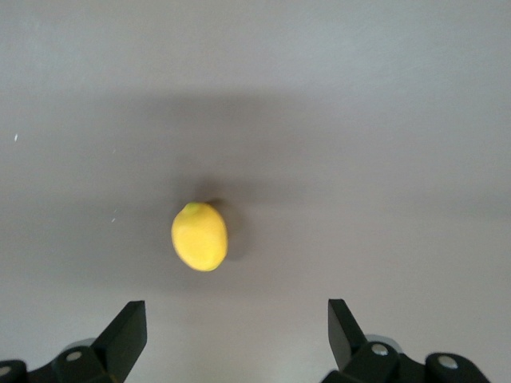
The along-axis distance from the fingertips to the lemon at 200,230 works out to 20 cm.
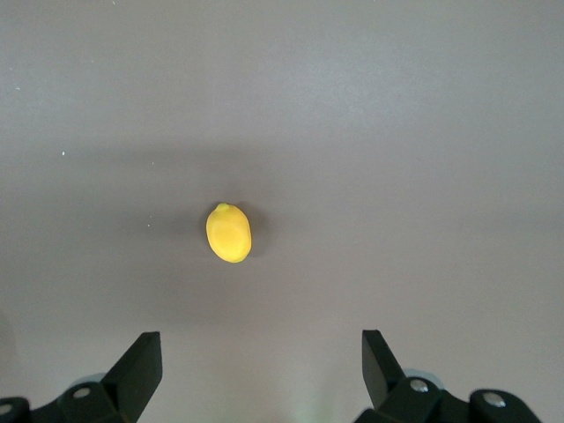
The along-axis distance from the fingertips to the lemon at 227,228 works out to 32 cm.
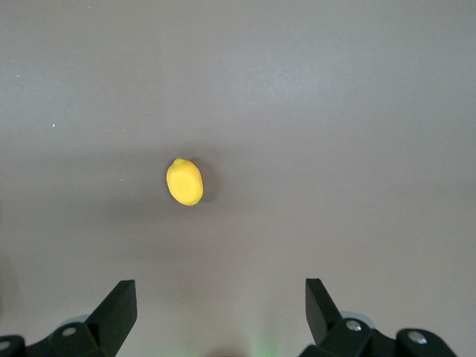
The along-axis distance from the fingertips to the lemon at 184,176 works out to 36 cm.
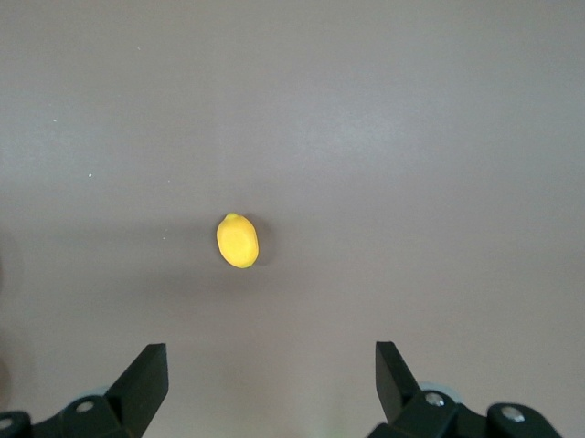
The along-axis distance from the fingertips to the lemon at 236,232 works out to 39 cm.
